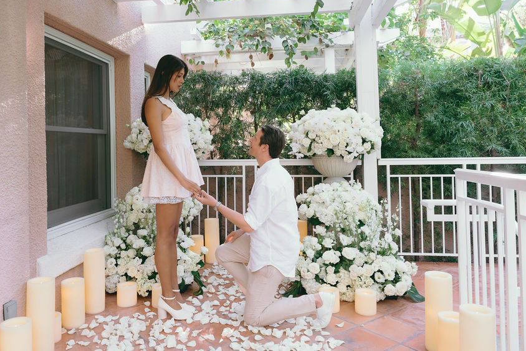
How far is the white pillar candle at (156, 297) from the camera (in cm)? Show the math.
Opposite edges: (156, 283), (155, 308)
Actual span ≈ 16.4 cm
Span in pixels = √((156 - 155)² + (308 - 283)²) = 25 px
Focal length ≈ 420 px
Depth = focal length · actual span / span in pixels = 420 · 16.4 / 25 = 275.5 cm
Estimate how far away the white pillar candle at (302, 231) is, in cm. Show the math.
Opposite edges: (302, 219), (302, 241)
Actual span ≈ 18.9 cm
Span in pixels = 241 - 219 = 22 px
Depth = focal length · actual span / span in pixels = 420 · 18.9 / 22 = 360.8 cm
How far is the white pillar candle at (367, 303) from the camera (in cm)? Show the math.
Opposite edges: (365, 288), (365, 316)
Actual span ≈ 17.5 cm
Span in pixels = 316 - 288 = 28 px
Depth = focal length · actual span / span in pixels = 420 · 17.5 / 28 = 262.5 cm
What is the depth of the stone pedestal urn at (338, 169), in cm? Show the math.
Opposite edges: (311, 157), (359, 160)
Actual span ≈ 41.0 cm
Span in pixels = √((359 - 311)² + (160 - 157)²) = 48 px
Depth = focal length · actual span / span in pixels = 420 · 41.0 / 48 = 358.8 cm
